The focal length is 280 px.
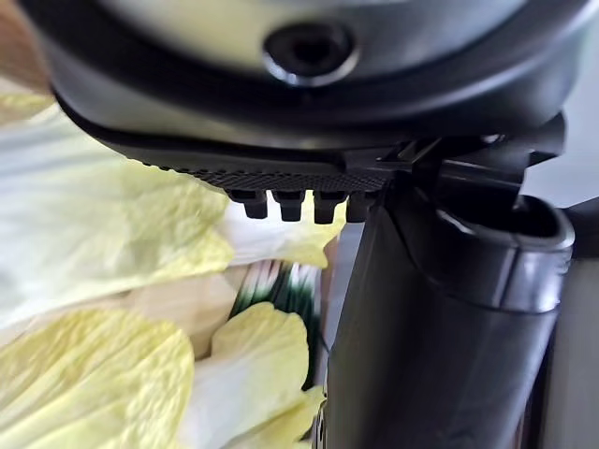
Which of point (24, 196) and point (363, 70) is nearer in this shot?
point (363, 70)

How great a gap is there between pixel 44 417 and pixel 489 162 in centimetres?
18.5

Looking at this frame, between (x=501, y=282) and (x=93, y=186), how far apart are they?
22.2 cm

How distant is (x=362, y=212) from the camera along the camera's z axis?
120mm

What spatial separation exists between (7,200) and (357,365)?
188mm

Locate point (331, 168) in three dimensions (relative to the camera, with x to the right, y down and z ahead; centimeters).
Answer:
(0.5, -1.7, 6.3)

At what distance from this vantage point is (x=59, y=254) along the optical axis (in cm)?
16.1

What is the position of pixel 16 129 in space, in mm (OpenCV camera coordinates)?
(-155, -60, 141)

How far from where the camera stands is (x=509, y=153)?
52 millimetres

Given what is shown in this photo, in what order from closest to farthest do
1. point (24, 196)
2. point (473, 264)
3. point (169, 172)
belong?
1. point (473, 264)
2. point (24, 196)
3. point (169, 172)

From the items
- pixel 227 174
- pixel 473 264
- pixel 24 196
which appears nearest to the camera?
pixel 473 264

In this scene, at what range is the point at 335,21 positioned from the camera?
0.121 feet

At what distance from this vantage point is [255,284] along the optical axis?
0.361 metres

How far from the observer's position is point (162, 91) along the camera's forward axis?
43mm

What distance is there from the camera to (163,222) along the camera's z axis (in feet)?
0.693

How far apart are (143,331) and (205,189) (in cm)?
11.4

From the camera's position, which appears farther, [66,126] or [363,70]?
[66,126]

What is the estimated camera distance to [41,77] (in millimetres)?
159

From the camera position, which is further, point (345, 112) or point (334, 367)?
point (334, 367)

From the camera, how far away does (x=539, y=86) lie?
0.139 ft

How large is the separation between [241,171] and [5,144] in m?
0.159

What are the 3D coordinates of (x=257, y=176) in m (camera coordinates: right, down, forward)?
(-0.014, -0.018, 0.073)

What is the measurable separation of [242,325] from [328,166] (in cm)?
28.8
